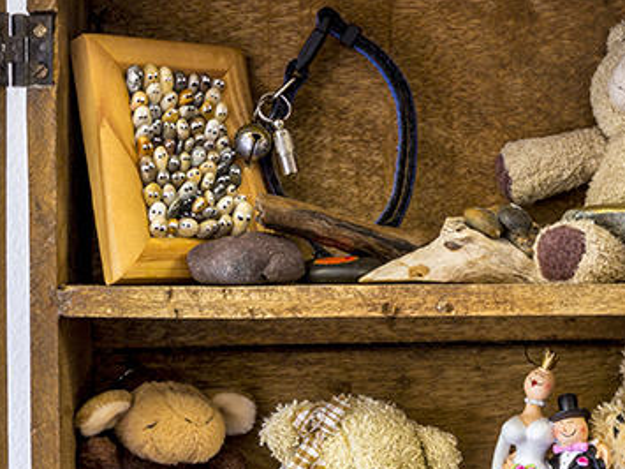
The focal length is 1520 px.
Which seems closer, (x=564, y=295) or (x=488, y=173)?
(x=564, y=295)

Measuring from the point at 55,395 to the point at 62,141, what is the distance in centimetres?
18

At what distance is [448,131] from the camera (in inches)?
49.6

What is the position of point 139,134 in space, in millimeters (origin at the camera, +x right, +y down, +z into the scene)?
(-130, -75, 1175)

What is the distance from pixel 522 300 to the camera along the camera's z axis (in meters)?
1.06

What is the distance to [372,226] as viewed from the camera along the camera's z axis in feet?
3.86

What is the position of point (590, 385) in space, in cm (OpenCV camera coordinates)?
(23, 12, 124)

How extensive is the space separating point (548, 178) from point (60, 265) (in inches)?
15.3

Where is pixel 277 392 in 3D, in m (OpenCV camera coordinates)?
(-0.03, 0.13, 1.26)

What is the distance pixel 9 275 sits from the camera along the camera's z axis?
4.52 ft

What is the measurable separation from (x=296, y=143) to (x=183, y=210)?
14 cm

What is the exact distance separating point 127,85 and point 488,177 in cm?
30

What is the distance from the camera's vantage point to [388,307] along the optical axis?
3.51 ft

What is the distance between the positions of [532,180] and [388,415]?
219mm

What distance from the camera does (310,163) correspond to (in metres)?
1.27

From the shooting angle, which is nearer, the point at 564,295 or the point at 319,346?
the point at 564,295

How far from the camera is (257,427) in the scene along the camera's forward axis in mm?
1265

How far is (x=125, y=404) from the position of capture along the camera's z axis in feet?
3.83

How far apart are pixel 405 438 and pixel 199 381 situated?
7.3 inches

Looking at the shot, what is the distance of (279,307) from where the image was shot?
1.08 meters
